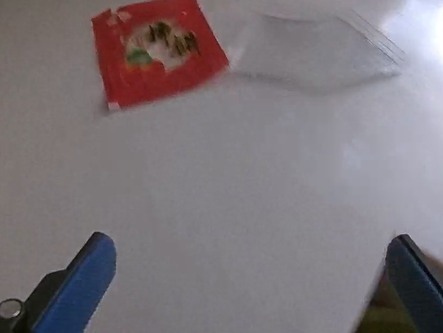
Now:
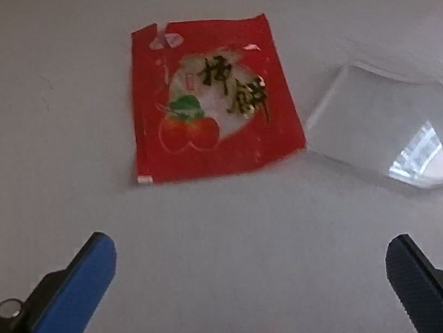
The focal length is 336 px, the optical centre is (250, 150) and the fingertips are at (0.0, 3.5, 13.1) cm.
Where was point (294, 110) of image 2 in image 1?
[220, 48]
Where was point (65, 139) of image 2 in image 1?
[49, 94]
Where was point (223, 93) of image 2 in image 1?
[165, 45]
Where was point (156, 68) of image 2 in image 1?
[113, 37]
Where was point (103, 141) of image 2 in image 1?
[79, 89]
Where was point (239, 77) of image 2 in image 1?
[176, 33]
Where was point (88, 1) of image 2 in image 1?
[53, 3]
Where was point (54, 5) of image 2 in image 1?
[26, 10]
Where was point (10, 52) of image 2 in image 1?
out of view
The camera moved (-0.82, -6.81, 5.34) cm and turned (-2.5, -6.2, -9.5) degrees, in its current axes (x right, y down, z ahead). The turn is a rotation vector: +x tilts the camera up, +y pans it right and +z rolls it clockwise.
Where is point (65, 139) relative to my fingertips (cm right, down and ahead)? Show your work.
Same point in image 1: (49, 94)
Lens distortion: too large to triangulate
Depth ~ 17.8 cm
Right of the camera ~ -11.0 cm
Down from the camera ~ -0.6 cm
From the fingertips = (right, down, depth) - fingertips = (-11.0, -0.6, 17.8) - (0.0, 3.5, 13.1) = (-11.0, -4.1, 4.7) cm
Between the fingers? no
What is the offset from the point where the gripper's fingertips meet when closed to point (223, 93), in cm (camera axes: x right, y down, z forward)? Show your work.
Same point in image 1: (165, 45)
Lens distortion: too large to triangulate
Depth ~ 20.1 cm
Right of the camera = (x - centre x) * depth / focal length = (223 - 250) * 20.1 / 336 = -1.6 cm
Down from the camera = (y - centre y) * depth / focal length = (93 - 150) * 20.1 / 336 = -3.4 cm
From the fingertips = (right, down, depth) - fingertips = (-1.6, -3.4, 20.1) - (0.0, 3.5, 13.1) = (-1.6, -6.9, 7.0) cm
Between the fingers? no
